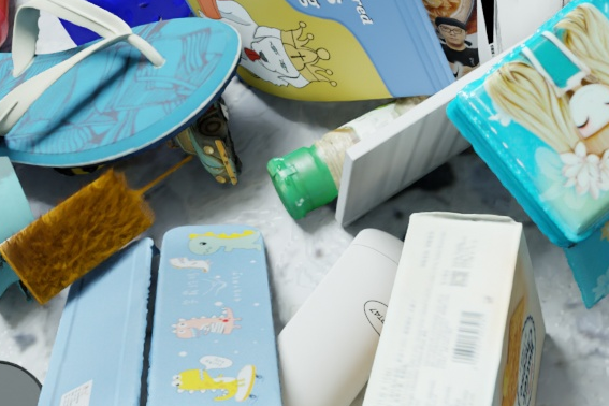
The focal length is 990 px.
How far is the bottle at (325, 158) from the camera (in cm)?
62.1
